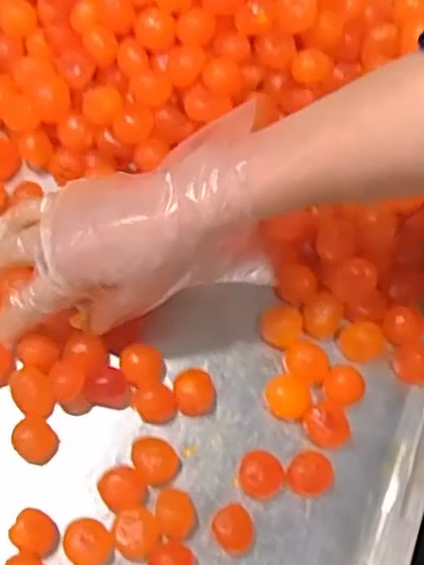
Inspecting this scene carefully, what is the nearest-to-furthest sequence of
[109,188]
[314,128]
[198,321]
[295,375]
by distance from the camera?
[314,128] → [109,188] → [295,375] → [198,321]

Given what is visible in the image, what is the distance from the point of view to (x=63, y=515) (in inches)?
17.65

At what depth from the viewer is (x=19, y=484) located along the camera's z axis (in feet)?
1.483

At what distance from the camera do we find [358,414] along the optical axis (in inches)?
19.77

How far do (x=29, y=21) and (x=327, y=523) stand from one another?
43.6 cm

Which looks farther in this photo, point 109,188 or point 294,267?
point 294,267

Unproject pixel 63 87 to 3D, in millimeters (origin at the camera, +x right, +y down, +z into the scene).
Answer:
(-110, -144, 521)

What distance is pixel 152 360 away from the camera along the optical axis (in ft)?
1.588

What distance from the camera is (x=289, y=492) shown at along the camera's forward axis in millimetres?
469

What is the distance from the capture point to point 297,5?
52.2 cm

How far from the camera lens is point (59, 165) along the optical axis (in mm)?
541

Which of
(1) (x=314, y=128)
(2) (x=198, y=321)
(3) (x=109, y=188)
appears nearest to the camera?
(1) (x=314, y=128)

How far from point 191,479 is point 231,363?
0.290 feet

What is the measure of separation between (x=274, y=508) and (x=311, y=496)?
2.6cm

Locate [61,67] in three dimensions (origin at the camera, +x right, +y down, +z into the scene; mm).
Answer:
(-115, -163, 536)

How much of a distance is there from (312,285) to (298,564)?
0.638 feet

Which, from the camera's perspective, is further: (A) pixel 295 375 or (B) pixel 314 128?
(A) pixel 295 375

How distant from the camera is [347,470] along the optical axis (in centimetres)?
48.2

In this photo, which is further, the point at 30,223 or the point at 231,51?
the point at 231,51

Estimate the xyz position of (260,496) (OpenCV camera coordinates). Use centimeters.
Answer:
(3.2, 14.2, 45.9)

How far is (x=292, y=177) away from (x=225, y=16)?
187 millimetres

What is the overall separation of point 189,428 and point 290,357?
8.7cm

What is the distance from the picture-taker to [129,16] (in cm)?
52.8
